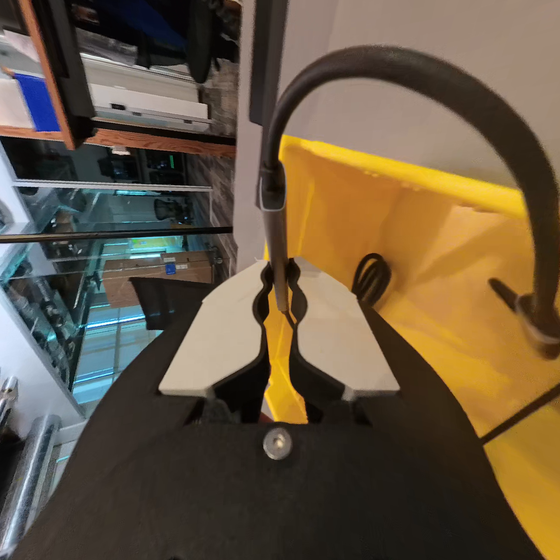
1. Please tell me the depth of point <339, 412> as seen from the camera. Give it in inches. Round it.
Around 2 inches
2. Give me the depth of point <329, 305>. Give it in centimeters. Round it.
Around 9 centimeters
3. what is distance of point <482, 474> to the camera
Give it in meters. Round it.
Around 0.05 meters
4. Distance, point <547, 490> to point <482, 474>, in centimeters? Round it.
Around 15 centimeters
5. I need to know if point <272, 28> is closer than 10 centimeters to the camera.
No
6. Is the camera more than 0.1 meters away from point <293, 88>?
No
